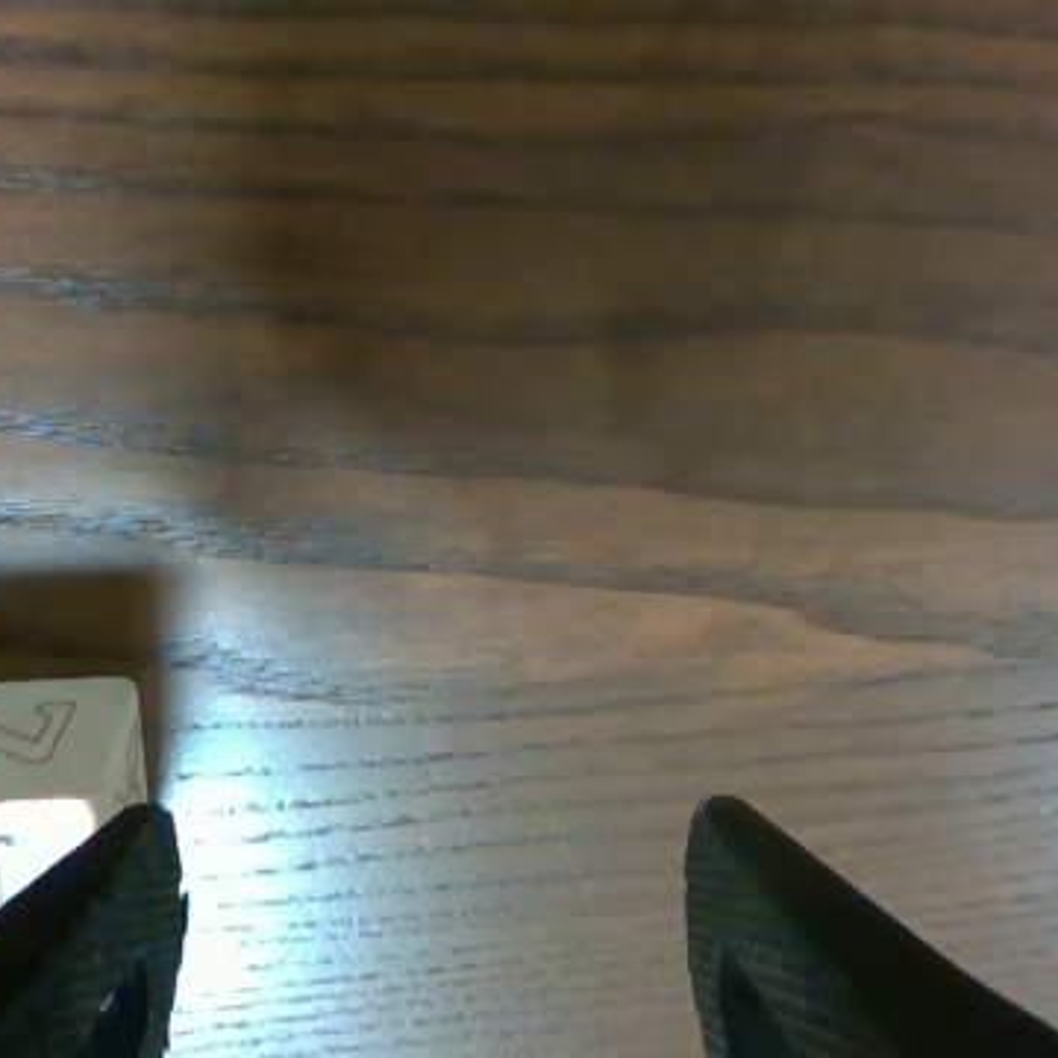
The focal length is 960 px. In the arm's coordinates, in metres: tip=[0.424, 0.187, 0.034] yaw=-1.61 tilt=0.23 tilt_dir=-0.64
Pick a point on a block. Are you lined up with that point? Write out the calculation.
Block: pixel (1, 768)
Going straight down, the gripper lands at: (380, 696)
Gap right in the picture: about -0.045 m
Gap up in the picture: about 0.002 m
Picture right, in the arm's axes = (cos(yaw), sin(yaw)) = (cos(-1.61), sin(-1.61)) = (-0.039, -0.999)
Picture up, in the arm's axes = (-sin(yaw), cos(yaw)) = (0.999, -0.039)
Move = gap right * picture right + gap up * picture up = -0.045 * (-0.039, -0.999) + 0.002 * (0.999, -0.039) = (0.004, 0.045) m
Target = tip + move = (0.424, 0.187) + (0.004, 0.045) = (0.428, 0.232) m
Length of the move = sqrt(0.004^2 + 0.045^2) = 0.045 m
Lined up (within 0.02 m)? 0.045 >= 0.02, so no
